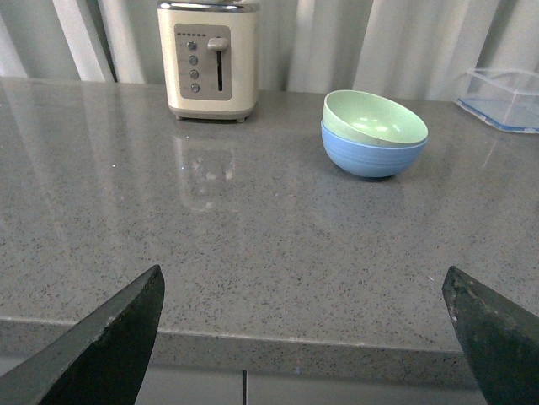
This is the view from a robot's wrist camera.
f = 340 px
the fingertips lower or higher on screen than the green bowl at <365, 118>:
lower
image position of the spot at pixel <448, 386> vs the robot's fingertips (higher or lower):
lower
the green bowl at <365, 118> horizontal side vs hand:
right
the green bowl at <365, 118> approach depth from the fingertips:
40.4cm
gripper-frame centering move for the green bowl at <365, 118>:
right 13.0cm, then down 6.1cm
